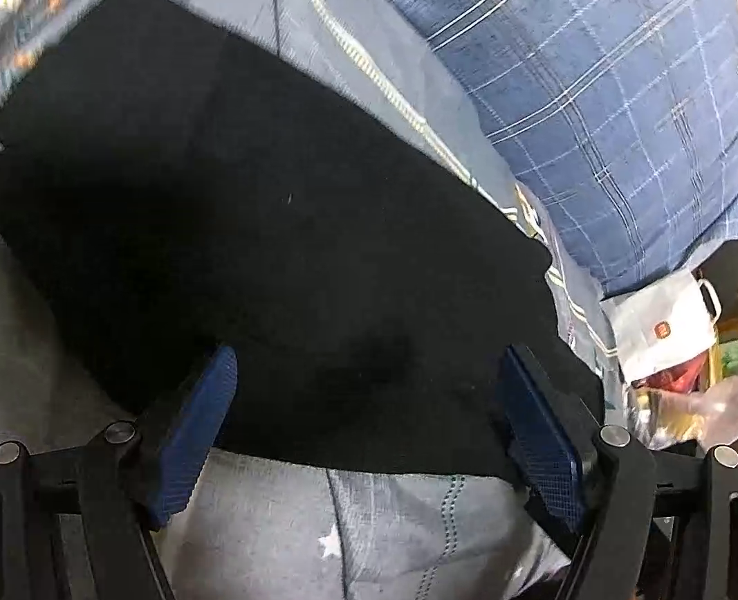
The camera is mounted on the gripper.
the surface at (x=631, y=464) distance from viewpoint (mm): 67
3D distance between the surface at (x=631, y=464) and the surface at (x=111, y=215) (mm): 152
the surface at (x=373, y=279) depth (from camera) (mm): 193
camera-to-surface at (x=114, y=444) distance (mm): 70
